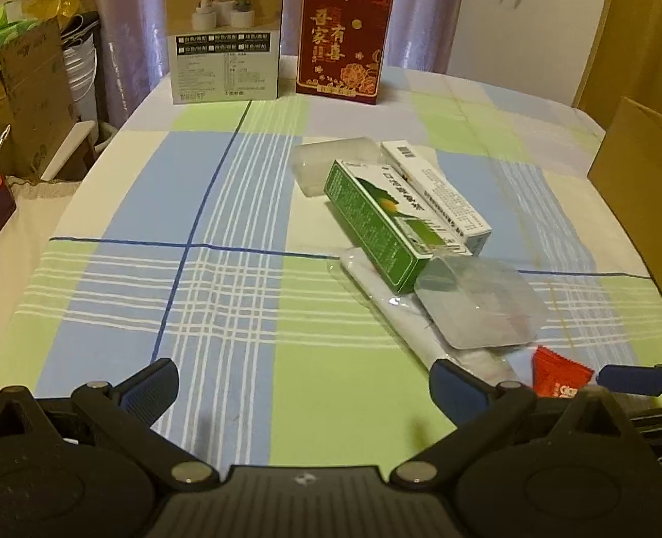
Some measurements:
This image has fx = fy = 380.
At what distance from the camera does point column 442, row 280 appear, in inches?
9.0 inches

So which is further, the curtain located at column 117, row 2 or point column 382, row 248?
the curtain located at column 117, row 2

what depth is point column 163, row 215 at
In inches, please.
11.2 inches

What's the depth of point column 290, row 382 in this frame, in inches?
8.1 inches

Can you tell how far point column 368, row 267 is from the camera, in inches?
10.2 inches

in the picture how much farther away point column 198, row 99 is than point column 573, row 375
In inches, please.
8.3 inches

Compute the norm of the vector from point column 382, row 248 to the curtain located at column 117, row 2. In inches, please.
58.5 inches

